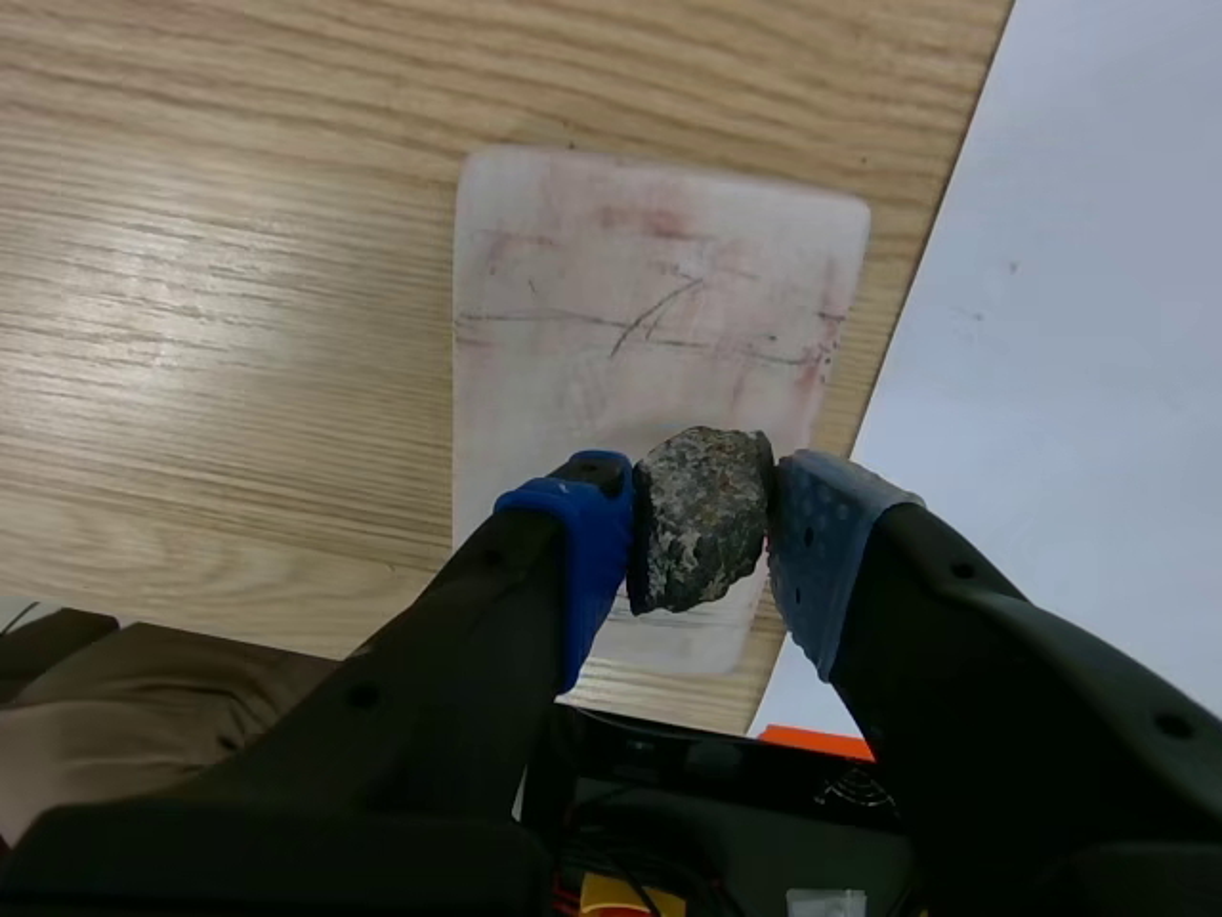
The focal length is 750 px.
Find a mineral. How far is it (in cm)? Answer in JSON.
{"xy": [703, 514], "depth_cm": 12.4}
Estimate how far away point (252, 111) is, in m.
0.115
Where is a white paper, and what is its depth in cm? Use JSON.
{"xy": [1070, 289], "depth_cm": 11.6}
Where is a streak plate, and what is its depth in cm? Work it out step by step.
Position in the image: (652, 304)
Edges: (455, 345), (839, 345)
Apparent size = 839 − 455 = 384 px
True size ≈ 5.9 cm
Depth = focal length × true size ÷ apparent size = 750 × 5.9 ÷ 384 = 11.5 cm
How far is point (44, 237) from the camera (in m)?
0.130
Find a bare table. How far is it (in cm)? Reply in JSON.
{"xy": [210, 289], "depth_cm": 13.2}
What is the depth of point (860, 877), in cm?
42.6
